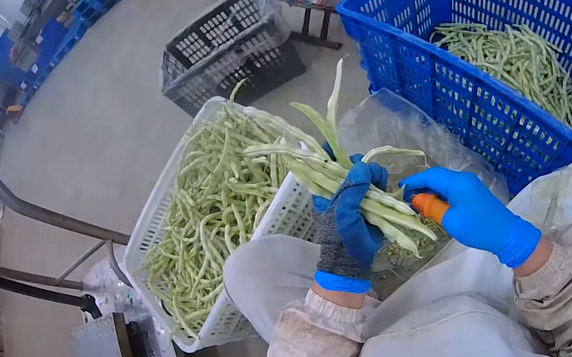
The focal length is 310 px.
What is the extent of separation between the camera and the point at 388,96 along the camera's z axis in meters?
0.832

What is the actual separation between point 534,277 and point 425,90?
61.3 centimetres

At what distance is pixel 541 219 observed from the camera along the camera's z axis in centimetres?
33.1

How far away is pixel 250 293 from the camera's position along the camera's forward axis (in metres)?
0.464

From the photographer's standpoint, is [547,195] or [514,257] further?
[547,195]

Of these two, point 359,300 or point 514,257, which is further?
point 359,300

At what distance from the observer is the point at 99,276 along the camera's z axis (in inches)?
46.44

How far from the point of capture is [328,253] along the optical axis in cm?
32.1

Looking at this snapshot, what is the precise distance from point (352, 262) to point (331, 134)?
0.152m

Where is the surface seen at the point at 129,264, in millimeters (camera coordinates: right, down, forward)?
(-528, 265, 879)

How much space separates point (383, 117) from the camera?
0.769 metres

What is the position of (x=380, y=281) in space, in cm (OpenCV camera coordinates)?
(27.5, 30.8, 83.9)

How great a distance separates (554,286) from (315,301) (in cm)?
25.7

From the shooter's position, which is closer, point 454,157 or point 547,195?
point 547,195

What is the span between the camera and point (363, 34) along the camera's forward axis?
0.701m

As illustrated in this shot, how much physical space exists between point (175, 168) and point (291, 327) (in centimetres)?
69.8

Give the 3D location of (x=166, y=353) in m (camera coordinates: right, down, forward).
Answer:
(-0.444, 0.579, 0.865)

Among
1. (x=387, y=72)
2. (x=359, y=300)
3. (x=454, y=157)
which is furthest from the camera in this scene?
(x=387, y=72)

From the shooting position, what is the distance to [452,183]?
0.902ft

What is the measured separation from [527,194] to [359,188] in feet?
1.099

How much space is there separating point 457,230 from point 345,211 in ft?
0.392

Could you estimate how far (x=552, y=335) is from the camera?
0.215 m

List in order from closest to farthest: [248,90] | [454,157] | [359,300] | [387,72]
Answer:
1. [359,300]
2. [454,157]
3. [387,72]
4. [248,90]
